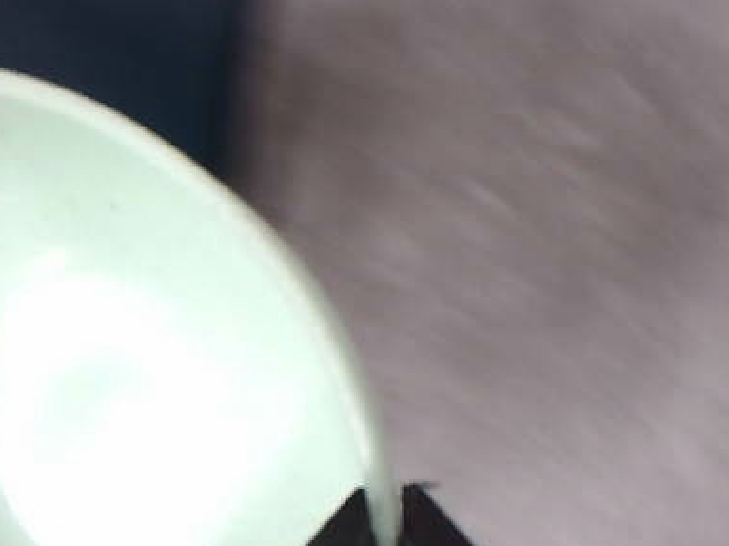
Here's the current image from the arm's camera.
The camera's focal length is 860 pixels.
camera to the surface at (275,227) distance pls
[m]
0.253 metres.

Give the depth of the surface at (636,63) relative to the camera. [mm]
224 millimetres.

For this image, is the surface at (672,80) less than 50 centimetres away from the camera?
Yes.

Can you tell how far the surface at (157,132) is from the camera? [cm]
26.1 centimetres.

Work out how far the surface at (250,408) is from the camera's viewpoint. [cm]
15.0 centimetres.

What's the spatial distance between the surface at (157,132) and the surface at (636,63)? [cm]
13.8 centimetres.

